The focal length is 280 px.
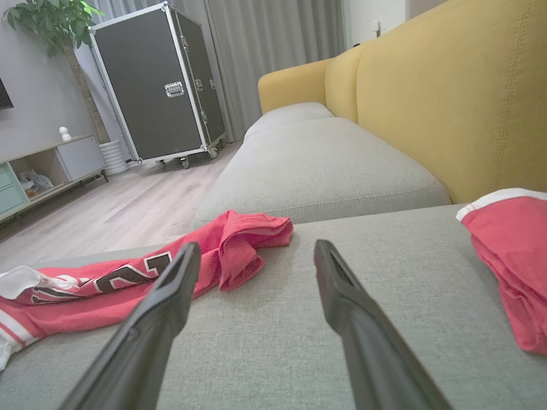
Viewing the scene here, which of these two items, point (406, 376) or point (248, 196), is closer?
point (406, 376)

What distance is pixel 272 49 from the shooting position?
3.277 metres

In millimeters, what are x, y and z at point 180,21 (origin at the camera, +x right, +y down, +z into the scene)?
(-781, -1543, 2407)

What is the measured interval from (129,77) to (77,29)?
93.1 cm

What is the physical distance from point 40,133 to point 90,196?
80.7 cm

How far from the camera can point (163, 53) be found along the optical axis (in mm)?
2317

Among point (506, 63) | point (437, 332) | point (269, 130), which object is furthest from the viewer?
point (269, 130)

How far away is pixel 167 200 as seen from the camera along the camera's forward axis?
1.877 metres

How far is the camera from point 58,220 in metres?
1.949

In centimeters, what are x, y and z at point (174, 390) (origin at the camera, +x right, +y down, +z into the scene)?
(-7.2, 13.4, 18.8)

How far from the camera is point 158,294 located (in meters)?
0.078

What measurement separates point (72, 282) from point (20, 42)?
3372 mm

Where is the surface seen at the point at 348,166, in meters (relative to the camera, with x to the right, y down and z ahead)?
(0.172, -0.088, 0.673)

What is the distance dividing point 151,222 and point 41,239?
791 mm

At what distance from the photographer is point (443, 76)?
0.615m

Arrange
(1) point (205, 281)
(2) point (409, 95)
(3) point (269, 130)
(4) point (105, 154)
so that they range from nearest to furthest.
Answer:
1. (1) point (205, 281)
2. (2) point (409, 95)
3. (3) point (269, 130)
4. (4) point (105, 154)

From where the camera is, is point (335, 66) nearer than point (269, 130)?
No

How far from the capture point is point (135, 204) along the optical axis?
1.938 metres

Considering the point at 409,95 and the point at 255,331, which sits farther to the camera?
the point at 409,95

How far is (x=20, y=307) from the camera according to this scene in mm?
262

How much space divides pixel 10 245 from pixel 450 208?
2319 mm

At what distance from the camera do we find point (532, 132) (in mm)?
466

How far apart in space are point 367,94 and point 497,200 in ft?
3.659
